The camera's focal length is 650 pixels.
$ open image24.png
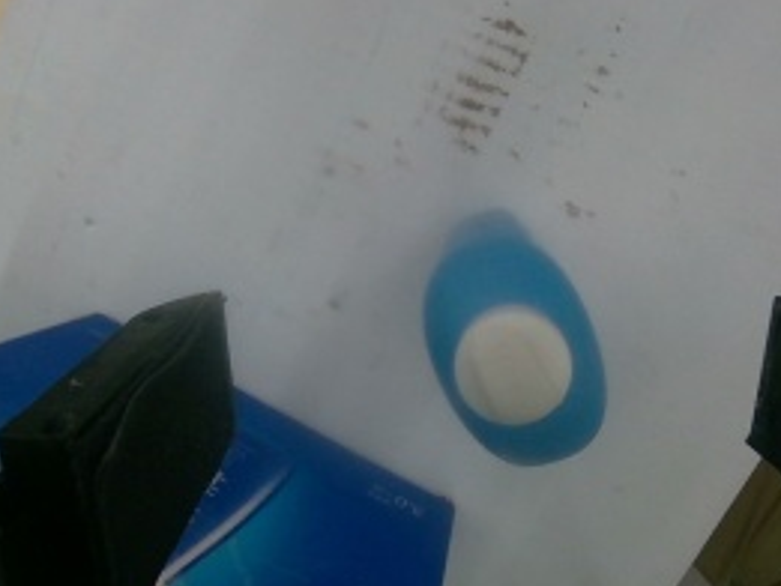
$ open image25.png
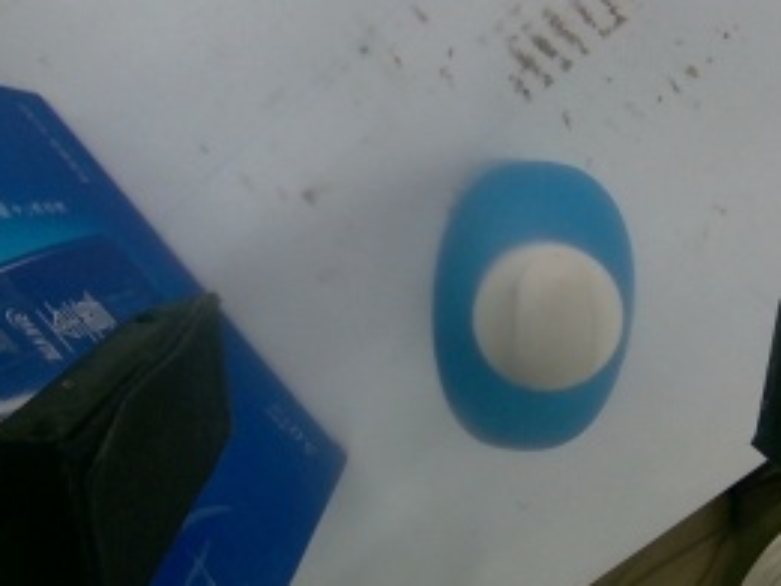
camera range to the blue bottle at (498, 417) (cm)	17
